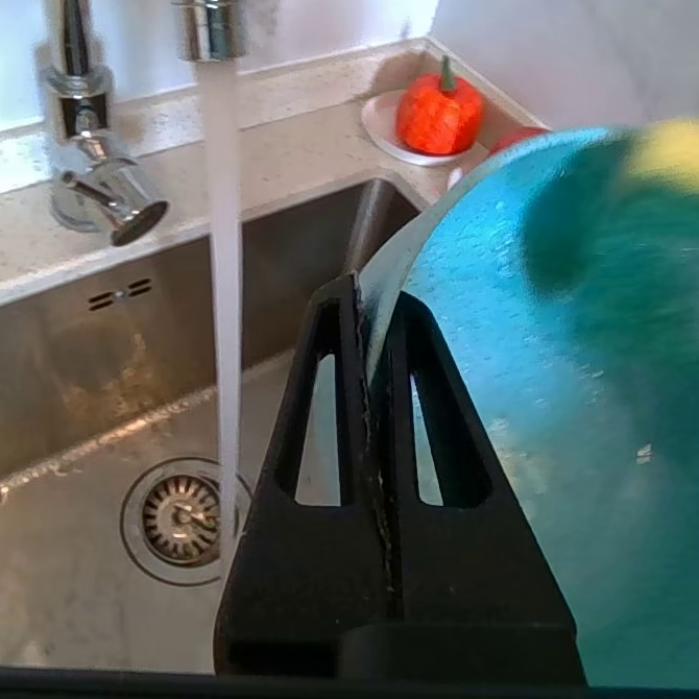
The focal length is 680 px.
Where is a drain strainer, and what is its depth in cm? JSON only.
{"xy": [171, 504], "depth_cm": 59.4}
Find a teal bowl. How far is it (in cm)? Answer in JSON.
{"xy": [685, 465], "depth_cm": 15.3}
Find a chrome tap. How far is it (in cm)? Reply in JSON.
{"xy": [106, 194], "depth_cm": 38.3}
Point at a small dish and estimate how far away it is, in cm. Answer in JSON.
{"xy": [380, 107], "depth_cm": 59.6}
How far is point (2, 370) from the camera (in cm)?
48.6
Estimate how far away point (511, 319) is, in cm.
16.3
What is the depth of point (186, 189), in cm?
51.6
